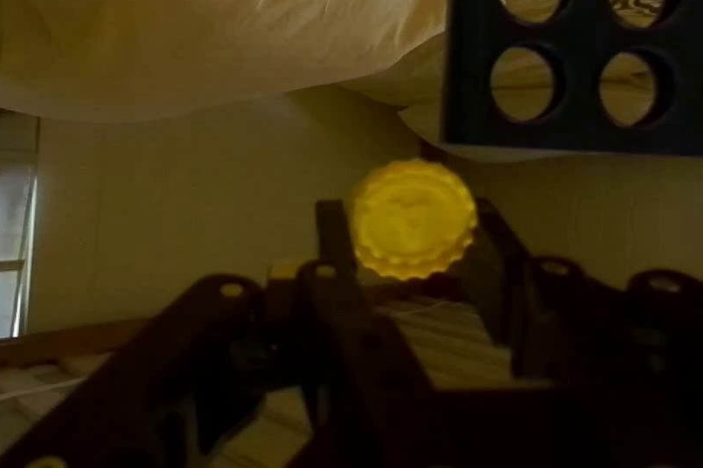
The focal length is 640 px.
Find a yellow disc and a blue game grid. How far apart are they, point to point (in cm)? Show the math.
Yellow disc: pixel (412, 218), depth ~ 15.3 cm
Blue game grid: pixel (688, 40), depth ~ 20.4 cm
Difference across the image ~ 11.0 cm
Depth difference = 20.4 - 15.3 = 5.1 cm
Distance = sqrt(difference across the image**2 + depth difference**2) = sqrt(11.0**2 + 5.1**2) = 12.1 cm
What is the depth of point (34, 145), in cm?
124.0
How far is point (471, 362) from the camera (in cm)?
140.9
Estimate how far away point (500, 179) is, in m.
2.051
